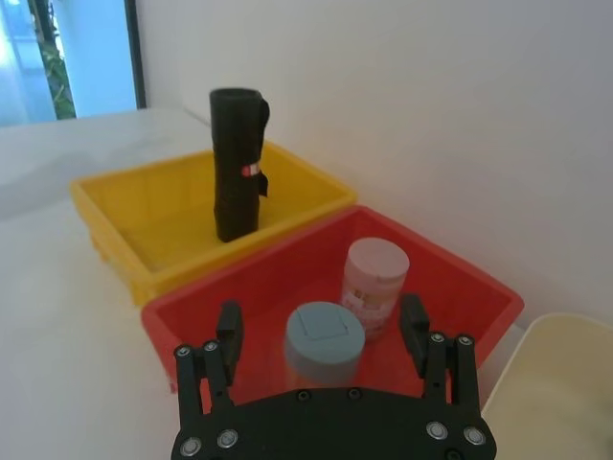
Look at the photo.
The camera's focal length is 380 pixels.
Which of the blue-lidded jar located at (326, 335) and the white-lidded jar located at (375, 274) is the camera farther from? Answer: white-lidded jar
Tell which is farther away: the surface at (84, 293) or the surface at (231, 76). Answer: surface at (231, 76)
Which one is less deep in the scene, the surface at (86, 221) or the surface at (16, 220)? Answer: surface at (86, 221)
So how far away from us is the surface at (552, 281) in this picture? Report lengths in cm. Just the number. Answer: 34.7
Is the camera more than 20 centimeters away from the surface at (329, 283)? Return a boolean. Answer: True
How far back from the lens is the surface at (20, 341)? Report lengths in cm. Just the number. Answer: 30.4
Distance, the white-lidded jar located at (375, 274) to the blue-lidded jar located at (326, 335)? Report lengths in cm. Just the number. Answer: 7.5
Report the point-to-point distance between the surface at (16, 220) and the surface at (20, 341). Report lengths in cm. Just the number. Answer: 18.1
